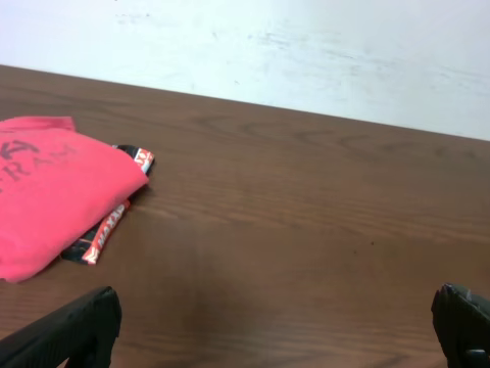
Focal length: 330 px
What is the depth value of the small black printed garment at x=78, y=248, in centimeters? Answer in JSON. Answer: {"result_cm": 38.0}
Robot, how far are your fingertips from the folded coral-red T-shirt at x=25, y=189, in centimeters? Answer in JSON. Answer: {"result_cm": 37.1}
